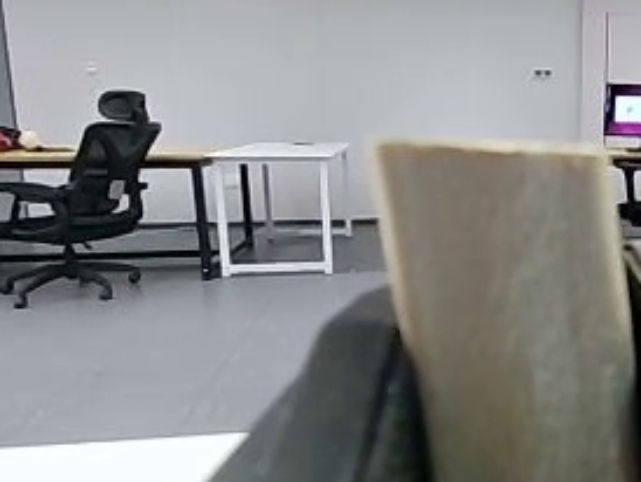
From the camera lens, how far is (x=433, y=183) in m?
0.069

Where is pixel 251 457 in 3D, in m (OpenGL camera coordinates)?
(-0.006, -0.019, -0.065)

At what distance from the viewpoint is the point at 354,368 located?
7.1 cm

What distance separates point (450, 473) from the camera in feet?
0.240

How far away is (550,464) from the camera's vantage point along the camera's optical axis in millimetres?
68

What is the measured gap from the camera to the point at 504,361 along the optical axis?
69mm

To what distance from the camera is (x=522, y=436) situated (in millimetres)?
69

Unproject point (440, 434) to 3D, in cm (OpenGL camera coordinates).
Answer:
(1.2, -2.0, -7.3)

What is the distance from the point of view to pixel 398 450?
0.067 m

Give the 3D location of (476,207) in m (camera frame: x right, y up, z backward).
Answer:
(0.015, 0.003, -0.068)

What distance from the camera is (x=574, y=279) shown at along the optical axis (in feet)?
0.216

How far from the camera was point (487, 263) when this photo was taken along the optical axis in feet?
0.224
